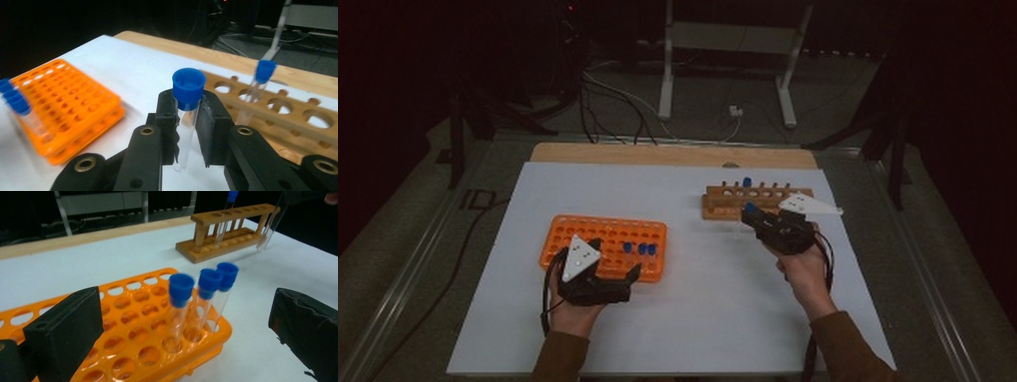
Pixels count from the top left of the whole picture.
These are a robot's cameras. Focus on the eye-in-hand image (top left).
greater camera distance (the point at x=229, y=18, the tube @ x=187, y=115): the point at x=229, y=18
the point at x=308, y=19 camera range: 128 centimeters
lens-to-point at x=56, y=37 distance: 103 centimeters
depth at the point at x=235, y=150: 6 centimeters
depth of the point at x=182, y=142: 10 centimeters
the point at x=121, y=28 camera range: 147 centimeters
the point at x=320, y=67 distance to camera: 131 centimeters
